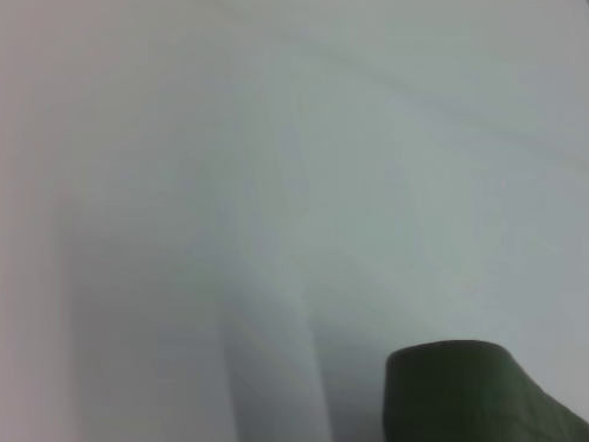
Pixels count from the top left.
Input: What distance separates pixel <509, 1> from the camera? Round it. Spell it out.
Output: sixty centimetres
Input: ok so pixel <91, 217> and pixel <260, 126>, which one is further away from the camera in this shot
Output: pixel <260, 126>
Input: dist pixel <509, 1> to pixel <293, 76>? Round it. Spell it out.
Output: thirty-four centimetres
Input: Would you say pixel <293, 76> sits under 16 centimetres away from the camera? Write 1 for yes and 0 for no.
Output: 0
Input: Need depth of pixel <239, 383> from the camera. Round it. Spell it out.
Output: twenty-two centimetres
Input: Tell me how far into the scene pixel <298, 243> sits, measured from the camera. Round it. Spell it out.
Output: twenty-seven centimetres
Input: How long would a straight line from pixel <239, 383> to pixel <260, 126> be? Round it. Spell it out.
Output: eleven centimetres
